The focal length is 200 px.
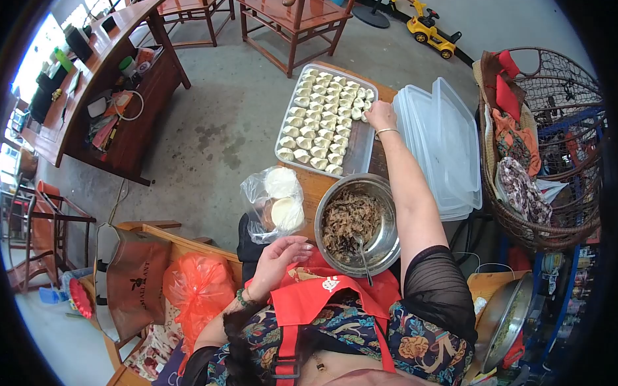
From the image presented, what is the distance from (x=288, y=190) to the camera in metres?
0.456

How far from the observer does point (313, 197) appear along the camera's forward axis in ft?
1.755

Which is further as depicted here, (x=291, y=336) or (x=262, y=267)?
(x=262, y=267)

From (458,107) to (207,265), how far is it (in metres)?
1.056

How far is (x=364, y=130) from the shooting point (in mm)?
591

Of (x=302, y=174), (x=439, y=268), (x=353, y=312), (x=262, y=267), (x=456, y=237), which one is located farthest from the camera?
(x=456, y=237)

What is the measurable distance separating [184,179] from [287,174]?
84.2 cm

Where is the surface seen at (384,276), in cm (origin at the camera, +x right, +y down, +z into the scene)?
(21.1, 23.3, 50.6)

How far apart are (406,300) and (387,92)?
671 mm

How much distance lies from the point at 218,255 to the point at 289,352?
1.573ft

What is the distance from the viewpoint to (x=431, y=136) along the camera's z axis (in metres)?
0.462

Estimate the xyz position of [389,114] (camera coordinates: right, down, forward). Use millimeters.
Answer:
(214, -207, 480)

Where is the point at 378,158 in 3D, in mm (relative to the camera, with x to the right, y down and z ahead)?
(211, -104, 589)

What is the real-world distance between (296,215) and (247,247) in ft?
0.681

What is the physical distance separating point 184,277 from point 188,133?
0.918 metres

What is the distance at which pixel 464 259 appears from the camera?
130.0 cm

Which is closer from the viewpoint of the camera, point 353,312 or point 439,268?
point 439,268

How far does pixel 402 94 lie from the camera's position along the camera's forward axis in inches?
20.68

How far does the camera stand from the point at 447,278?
204 mm

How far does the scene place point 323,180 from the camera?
21.61 inches

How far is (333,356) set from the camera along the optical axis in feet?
0.625

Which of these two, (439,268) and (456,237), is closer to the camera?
(439,268)

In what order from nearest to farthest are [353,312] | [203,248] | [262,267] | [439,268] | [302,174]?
[439,268] → [353,312] → [262,267] → [302,174] → [203,248]
